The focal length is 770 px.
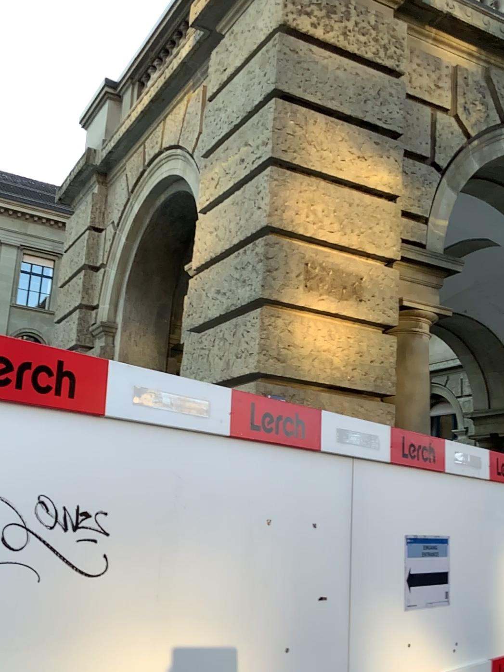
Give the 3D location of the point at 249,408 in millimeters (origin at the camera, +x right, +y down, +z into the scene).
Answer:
(-9, 232, 2431)

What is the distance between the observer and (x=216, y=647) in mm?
2235

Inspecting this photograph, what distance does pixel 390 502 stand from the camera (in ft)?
10.2

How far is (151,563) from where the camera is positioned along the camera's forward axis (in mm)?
2059

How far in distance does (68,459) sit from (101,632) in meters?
0.45

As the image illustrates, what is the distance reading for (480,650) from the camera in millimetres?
3702

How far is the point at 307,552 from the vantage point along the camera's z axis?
2624 mm

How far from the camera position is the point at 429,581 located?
3.33 metres

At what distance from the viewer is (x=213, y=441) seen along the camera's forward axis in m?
2.28

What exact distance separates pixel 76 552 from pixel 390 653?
5.53 feet

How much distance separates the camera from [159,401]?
2132 mm

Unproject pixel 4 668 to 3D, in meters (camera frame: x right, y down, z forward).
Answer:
(-0.55, 0.74, 1.67)

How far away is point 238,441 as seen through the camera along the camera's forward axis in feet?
7.83

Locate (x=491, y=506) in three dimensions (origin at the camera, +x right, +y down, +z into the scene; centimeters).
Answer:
(121, 87, 390)
